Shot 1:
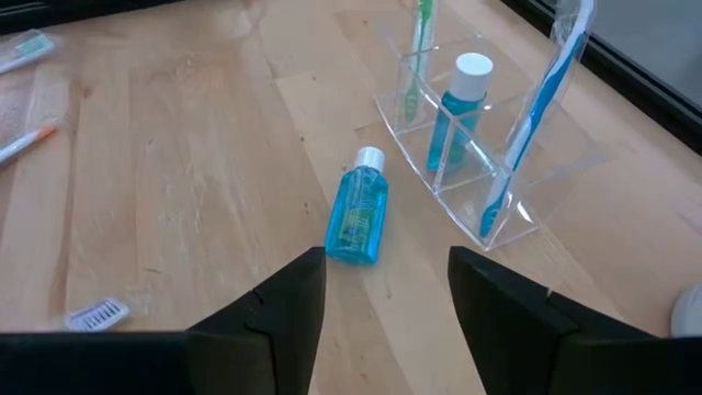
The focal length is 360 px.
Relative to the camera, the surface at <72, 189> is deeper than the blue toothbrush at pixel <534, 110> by 6.9 cm.
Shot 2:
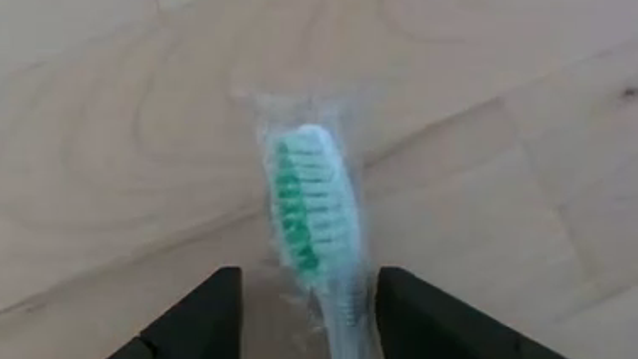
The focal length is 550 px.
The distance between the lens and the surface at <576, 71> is 10.7 cm.
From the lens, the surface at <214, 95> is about 9.9 cm away.
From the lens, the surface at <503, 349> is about 7.3 cm away.
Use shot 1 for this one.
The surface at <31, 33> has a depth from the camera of 41.0 cm.
